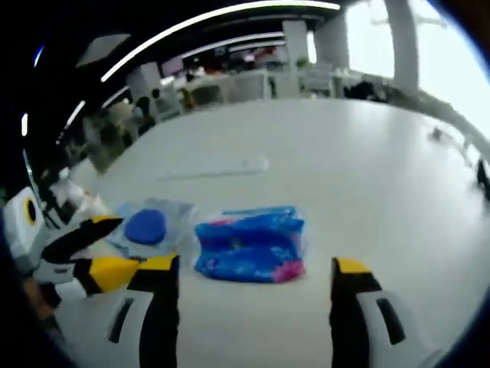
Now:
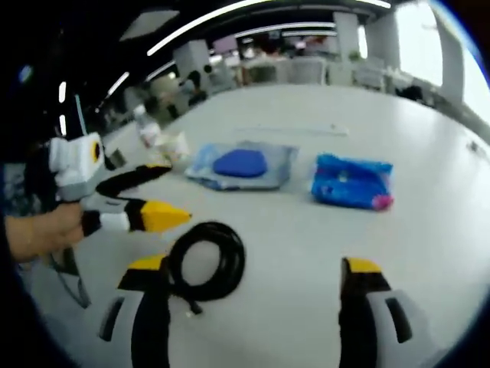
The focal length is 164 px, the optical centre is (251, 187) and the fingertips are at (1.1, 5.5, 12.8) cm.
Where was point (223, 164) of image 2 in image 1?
[131, 229]
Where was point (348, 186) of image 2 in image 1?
[242, 256]
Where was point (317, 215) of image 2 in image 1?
[202, 299]
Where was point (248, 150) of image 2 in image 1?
[152, 210]
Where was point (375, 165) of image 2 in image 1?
[276, 223]
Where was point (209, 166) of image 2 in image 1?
[122, 230]
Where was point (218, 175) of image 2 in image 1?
[128, 241]
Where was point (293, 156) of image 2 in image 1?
[186, 217]
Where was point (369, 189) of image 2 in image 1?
[269, 256]
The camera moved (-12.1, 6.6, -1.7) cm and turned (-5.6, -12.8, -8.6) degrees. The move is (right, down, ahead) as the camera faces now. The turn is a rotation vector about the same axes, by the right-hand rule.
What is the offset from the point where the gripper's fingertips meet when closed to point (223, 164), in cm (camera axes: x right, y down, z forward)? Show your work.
Match in image 1: (131, 229)
Lens distortion: too large to triangulate
Depth ≈ 30.7 cm
Right of the camera = (x - centre x) · depth / focal length = (223 - 251) · 30.7 / 164 = -5.2 cm
Down from the camera = (y - centre y) · depth / focal length = (164 - 187) · 30.7 / 164 = -4.3 cm
Offset = (right, down, depth) - fingertips = (-5.2, -4.3, 30.7) - (1.1, 5.5, 12.8) = (-6.3, -9.8, 17.9) cm
If I closed now, would that point be between the fingertips? no
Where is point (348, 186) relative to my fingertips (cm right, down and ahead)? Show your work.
Match in image 1: (242, 256)
Lens distortion: too large to triangulate
Depth ≈ 20.6 cm
Right of the camera ≈ 14.0 cm
Down from the camera ≈ -0.1 cm
Offset = (right, down, depth) - fingertips = (14.0, -0.1, 20.6) - (1.1, 5.5, 12.8) = (12.9, -5.6, 7.8) cm
If I closed now, would that point be between the fingertips? no
